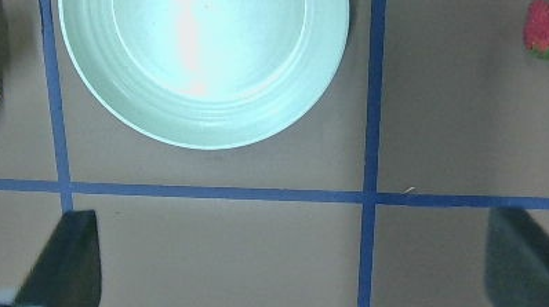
the red strawberry at (548, 30) gripper-relative location (metres; use signs: + is left and up and forward) = [-0.18, 0.01, 0.26]
the plate at (202, 0) offset left or right of the fingertips (metres; count left as positive) = 0.05
Camera frame vertical offset sign from the tool axis for the plate at (202, 0) = up
the plate at (202, 0) ahead of fingertips along the gripper's axis (metres) = 0.30
